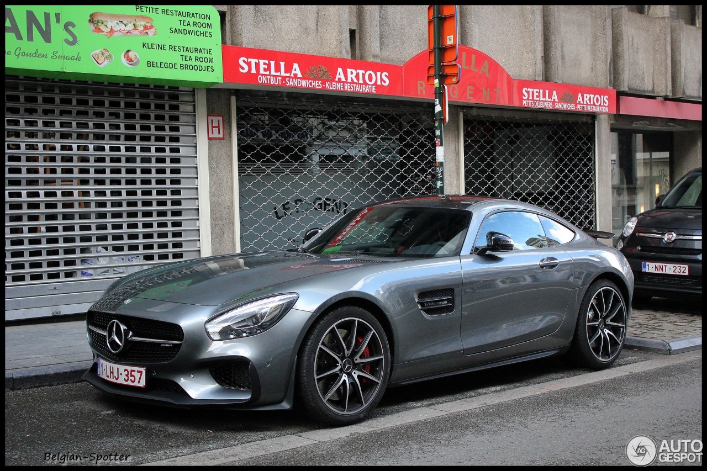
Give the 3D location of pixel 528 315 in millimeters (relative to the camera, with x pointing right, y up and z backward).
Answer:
(1349, -614, -5891)

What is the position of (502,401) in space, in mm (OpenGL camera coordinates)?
(1075, -1192, -5492)

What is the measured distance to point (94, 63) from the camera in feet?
27.8

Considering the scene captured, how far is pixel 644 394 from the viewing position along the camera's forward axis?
5625 mm

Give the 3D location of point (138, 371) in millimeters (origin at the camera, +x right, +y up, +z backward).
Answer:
(-1282, -815, -4559)

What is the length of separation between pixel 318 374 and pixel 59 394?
232 centimetres

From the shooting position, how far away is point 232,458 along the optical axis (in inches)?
162

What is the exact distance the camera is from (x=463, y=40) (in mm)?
13070

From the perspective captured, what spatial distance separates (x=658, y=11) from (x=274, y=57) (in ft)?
35.6

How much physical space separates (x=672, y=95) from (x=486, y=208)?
12171 mm

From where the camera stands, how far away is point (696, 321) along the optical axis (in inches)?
346

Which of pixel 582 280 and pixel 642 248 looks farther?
pixel 642 248

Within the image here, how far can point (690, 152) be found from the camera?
59.7ft

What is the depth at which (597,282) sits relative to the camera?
6547mm

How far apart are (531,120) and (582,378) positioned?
28.3ft

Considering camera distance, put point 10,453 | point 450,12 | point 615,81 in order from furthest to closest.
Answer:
point 615,81
point 450,12
point 10,453

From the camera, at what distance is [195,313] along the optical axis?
448 centimetres

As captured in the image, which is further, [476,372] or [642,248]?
[642,248]

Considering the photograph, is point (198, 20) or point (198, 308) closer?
point (198, 308)

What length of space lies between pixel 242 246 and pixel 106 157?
233cm

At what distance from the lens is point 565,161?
48.6 ft

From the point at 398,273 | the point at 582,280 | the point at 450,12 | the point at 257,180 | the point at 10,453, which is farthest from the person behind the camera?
the point at 257,180

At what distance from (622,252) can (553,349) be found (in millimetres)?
4070
